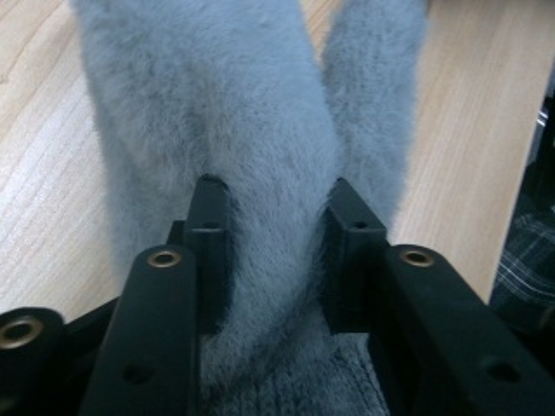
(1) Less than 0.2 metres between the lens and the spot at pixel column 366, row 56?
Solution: yes
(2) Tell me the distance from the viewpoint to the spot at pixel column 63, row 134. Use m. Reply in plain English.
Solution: The estimated depth of the spot at pixel column 63, row 134 from the camera is 0.150 metres.
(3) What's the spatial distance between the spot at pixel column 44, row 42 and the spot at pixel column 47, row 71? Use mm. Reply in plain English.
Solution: The real-world distance between the spot at pixel column 44, row 42 and the spot at pixel column 47, row 71 is approximately 16 millimetres.
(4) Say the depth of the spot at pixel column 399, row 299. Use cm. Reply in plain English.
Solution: Along the camera's viewing axis, the spot at pixel column 399, row 299 is 6.9 centimetres out.
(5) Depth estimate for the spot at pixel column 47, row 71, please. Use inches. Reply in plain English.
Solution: Relative to the camera, the spot at pixel column 47, row 71 sits at a depth of 6.2 inches.
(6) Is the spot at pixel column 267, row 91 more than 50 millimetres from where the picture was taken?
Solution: yes
